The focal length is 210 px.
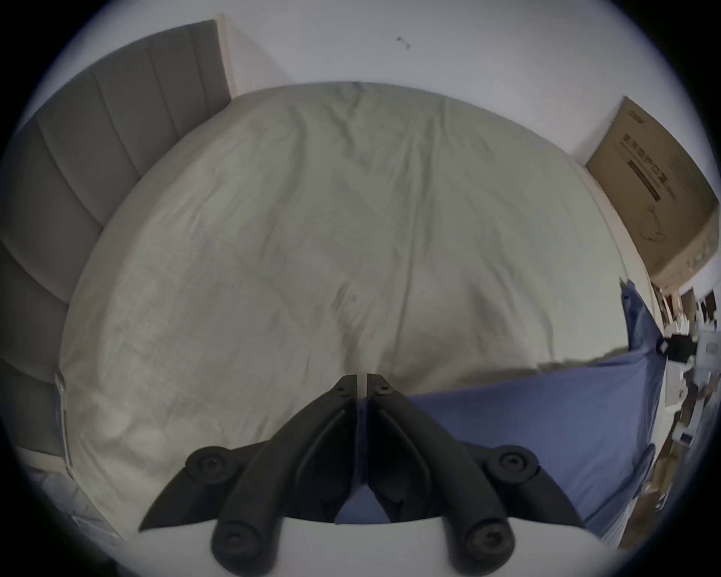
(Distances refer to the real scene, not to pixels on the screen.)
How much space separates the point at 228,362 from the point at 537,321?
10.71 inches

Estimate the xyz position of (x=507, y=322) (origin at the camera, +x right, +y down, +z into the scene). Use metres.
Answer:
(0.128, 0.029, 0.158)

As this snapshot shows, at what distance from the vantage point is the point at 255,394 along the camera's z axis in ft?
0.414

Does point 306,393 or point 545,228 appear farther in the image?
point 545,228

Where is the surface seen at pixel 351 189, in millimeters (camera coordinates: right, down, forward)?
(-10, -105, 210)

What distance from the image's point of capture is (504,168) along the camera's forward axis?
274 mm

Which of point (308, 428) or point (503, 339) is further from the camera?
point (503, 339)

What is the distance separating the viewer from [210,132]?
0.307m

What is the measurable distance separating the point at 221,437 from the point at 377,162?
31.9 centimetres

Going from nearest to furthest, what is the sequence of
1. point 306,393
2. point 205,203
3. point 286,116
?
point 306,393
point 205,203
point 286,116

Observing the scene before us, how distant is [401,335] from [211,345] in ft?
0.485

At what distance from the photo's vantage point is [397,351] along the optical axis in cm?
14.5

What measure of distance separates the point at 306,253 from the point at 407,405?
0.461ft

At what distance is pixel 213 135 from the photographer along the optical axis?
0.966 ft

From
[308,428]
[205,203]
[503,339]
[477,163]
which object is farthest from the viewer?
[477,163]

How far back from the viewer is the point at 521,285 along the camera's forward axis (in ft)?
0.574

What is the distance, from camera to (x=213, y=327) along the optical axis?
0.143m

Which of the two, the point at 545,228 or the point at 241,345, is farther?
the point at 545,228

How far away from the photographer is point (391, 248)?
18.1cm

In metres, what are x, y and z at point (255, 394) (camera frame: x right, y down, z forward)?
(-0.073, 0.074, 0.126)

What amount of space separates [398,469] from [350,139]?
1.159 feet

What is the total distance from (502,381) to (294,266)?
193 mm

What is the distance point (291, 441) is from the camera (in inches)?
2.22
